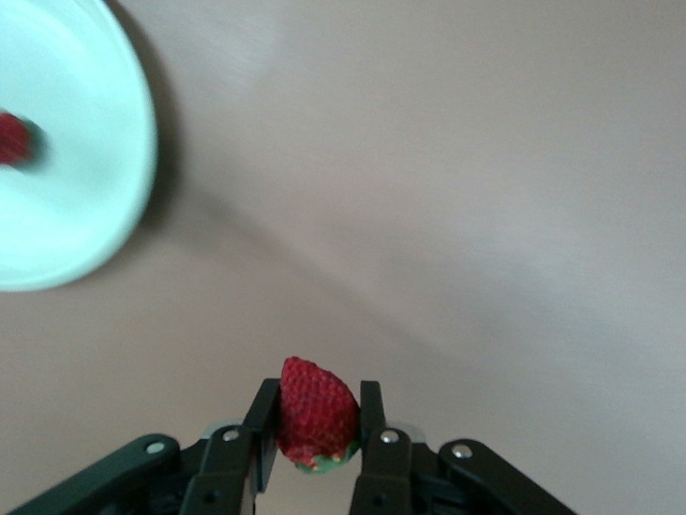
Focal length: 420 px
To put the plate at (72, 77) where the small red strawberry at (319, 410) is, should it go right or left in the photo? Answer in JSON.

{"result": "right"}

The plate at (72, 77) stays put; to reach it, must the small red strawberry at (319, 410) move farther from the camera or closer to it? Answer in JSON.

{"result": "farther"}

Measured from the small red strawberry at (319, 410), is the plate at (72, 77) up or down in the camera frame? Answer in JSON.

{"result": "up"}

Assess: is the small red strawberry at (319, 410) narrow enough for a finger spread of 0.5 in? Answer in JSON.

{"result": false}

